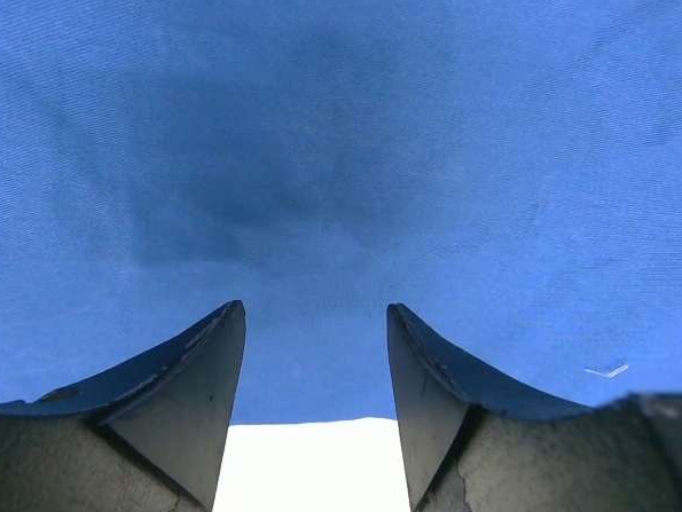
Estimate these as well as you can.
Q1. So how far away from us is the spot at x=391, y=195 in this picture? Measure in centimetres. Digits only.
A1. 15.5

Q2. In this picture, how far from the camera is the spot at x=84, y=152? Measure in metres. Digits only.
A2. 0.125

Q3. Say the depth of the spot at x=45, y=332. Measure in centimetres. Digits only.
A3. 16.3

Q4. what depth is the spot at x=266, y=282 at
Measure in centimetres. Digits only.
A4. 16.9

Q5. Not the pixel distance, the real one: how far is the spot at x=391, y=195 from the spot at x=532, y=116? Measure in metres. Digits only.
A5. 0.051

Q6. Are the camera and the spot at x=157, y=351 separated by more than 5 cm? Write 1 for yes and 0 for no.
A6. 1

